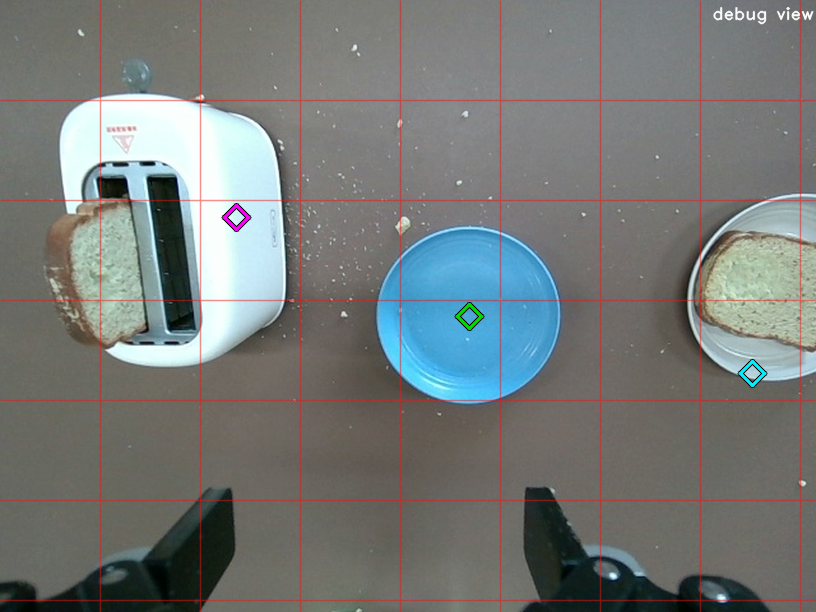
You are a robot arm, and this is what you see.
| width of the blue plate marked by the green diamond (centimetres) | 19.9 |
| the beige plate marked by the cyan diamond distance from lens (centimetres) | 54.5 |
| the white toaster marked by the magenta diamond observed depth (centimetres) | 41.8 |
